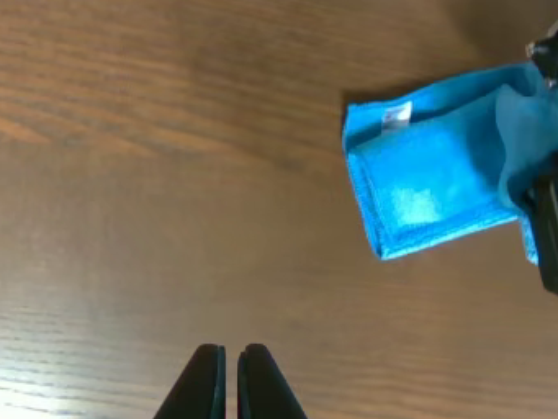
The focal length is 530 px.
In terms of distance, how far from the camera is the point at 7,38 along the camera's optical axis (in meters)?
0.351

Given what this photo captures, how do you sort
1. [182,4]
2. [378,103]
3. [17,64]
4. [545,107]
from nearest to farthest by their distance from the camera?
[545,107], [17,64], [182,4], [378,103]

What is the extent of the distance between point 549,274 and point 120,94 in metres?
0.286

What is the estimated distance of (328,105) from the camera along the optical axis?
16.25 inches

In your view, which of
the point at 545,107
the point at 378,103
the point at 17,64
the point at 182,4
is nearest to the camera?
the point at 545,107

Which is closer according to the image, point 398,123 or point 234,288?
point 234,288

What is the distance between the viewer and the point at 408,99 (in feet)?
1.362

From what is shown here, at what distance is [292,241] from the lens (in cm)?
39.9

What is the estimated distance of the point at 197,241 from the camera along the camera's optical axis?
0.380 m

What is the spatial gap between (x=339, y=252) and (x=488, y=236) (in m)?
0.127

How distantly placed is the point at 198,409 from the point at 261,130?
1.115 feet

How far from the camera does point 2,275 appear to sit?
0.343m

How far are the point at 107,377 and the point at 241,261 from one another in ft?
0.400

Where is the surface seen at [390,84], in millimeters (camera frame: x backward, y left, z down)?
(-428, -87, -100)

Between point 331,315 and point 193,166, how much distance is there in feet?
0.492

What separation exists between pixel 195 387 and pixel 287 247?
0.323 metres

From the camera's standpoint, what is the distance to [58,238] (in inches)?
13.93

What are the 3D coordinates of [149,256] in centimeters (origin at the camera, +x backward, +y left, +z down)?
(-37.0, 9.2, 3.3)

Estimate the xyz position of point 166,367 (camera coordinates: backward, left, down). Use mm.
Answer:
(-370, 79, 110)

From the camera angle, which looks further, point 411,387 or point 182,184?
point 411,387

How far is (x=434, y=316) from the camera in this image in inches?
16.81

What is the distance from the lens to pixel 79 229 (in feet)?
1.175

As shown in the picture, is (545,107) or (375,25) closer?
(545,107)
